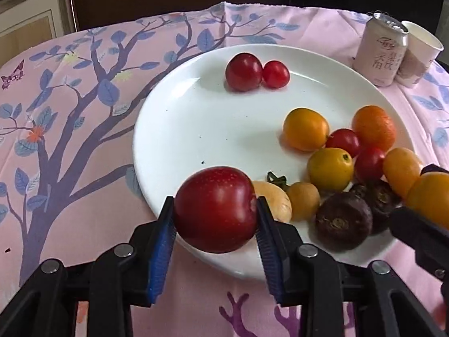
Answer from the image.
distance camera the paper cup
Around 26 centimeters.
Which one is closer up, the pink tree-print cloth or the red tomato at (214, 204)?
The red tomato.
